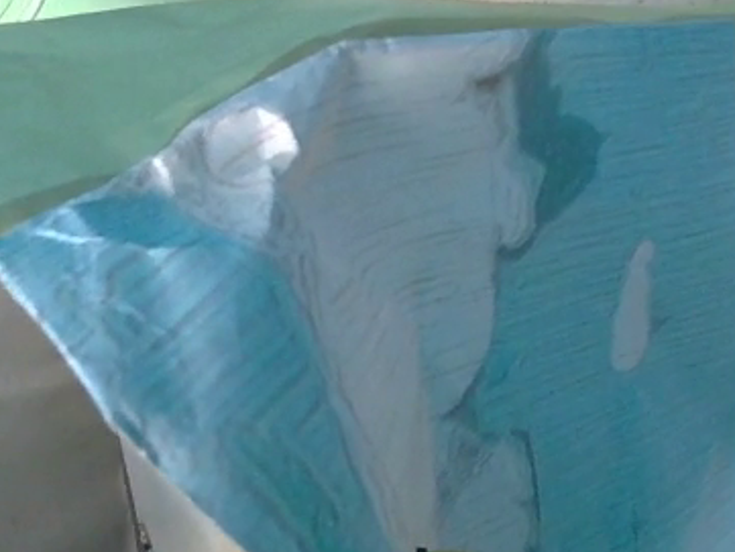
I want to know how far the spot at pixel 564,298 is from the camera. Report lengths in centimeters. Tell me briefly.
Answer:
The depth is 11.5 cm.
How far is the spot at pixel 628,188 to the spot at pixel 528,550 in centimeters? Tell me briefly.
Answer:
That's roughly 5.7 cm.
is the spot at pixel 593,465 behind the spot at pixel 235,388 depth-wise
Yes or no?
Answer:
yes
